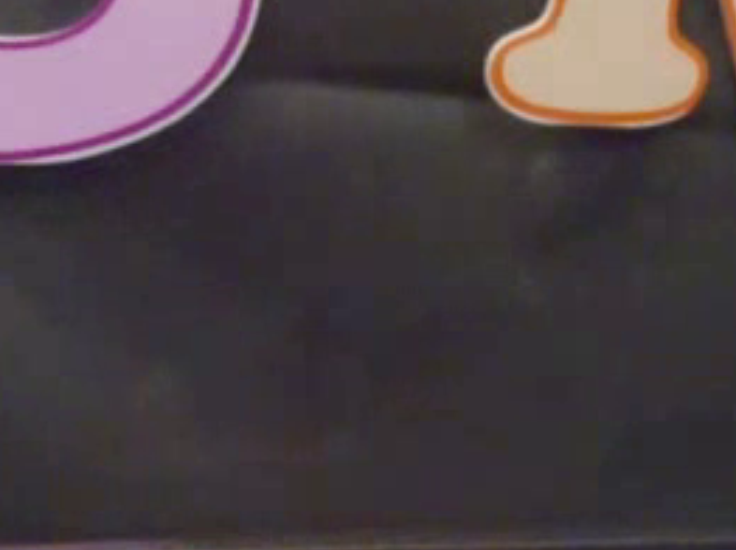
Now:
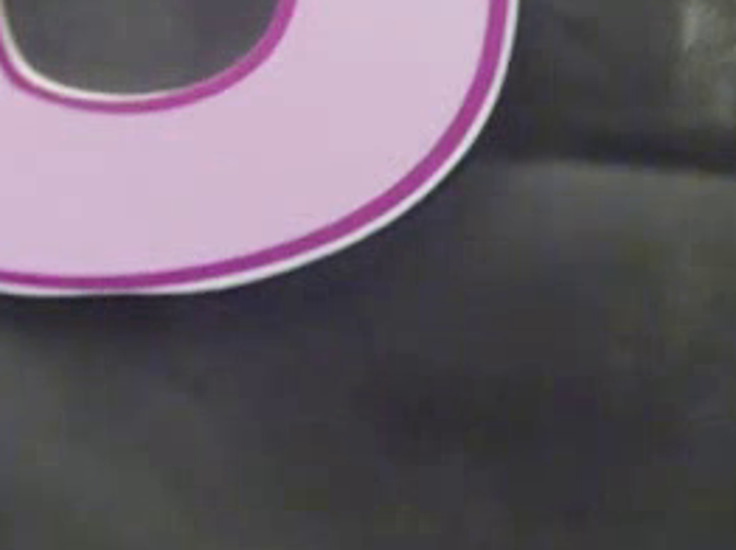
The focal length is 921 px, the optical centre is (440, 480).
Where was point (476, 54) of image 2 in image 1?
[233, 18]
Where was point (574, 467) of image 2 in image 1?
[295, 288]
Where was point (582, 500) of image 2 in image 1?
[302, 312]
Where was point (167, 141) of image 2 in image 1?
[33, 67]
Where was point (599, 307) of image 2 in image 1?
[312, 179]
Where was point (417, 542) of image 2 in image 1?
[187, 340]
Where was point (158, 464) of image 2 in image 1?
[14, 283]
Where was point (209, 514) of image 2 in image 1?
[47, 319]
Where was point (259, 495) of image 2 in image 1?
[81, 304]
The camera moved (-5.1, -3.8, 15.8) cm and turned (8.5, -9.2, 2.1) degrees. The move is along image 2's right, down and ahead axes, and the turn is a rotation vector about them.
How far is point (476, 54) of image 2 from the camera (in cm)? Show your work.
In image 1: (233, 18)
Lens distortion: too large to triangulate
Estimated depth ≈ 24.9 cm
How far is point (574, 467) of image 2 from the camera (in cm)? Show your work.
In image 1: (295, 288)
Lens distortion: too large to triangulate
Estimated depth ≈ 33.4 cm
